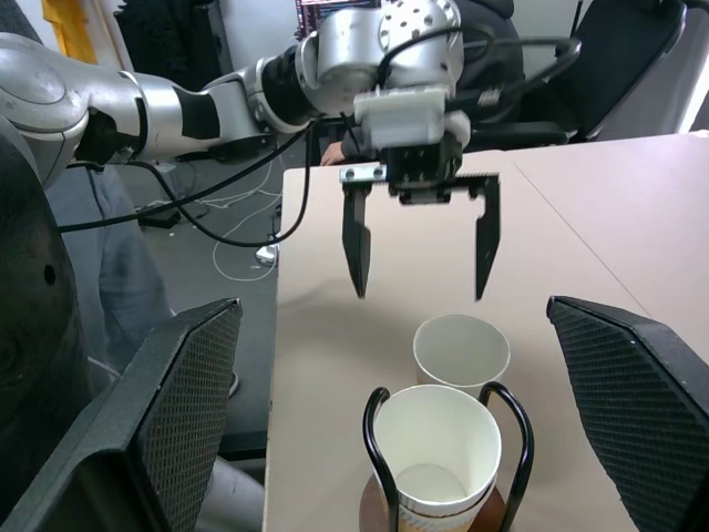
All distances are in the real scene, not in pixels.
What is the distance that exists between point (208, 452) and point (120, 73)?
32.6cm

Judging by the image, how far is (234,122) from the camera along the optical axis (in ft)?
1.234

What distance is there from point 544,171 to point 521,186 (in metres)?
0.073

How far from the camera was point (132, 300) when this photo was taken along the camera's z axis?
34.44 inches

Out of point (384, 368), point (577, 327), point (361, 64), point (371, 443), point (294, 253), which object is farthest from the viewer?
point (294, 253)

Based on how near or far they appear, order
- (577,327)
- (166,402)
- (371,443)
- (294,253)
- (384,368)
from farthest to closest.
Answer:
(294,253) → (384,368) → (371,443) → (577,327) → (166,402)

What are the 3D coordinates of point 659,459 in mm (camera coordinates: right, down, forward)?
(48, 30, 67)

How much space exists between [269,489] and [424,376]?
0.147m

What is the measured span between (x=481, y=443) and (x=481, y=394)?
0.031 meters

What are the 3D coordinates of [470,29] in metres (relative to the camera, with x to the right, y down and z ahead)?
(0.079, -0.154, 0.282)

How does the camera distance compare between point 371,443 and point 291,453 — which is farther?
point 291,453

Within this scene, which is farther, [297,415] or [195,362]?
[297,415]

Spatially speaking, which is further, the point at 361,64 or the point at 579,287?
the point at 579,287

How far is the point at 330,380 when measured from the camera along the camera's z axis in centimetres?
40.4

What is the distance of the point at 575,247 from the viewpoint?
0.547m

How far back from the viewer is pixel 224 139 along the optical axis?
1.244ft

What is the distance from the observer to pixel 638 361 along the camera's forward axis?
72 millimetres

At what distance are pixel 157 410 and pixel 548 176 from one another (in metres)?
0.741

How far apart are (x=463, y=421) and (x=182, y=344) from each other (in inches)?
9.70

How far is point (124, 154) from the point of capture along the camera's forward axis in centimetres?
33.0

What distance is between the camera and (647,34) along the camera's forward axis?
976mm

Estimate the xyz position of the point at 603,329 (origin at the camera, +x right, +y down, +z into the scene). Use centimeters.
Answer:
(4.8, 1.2, 8.2)

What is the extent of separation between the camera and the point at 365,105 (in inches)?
9.16
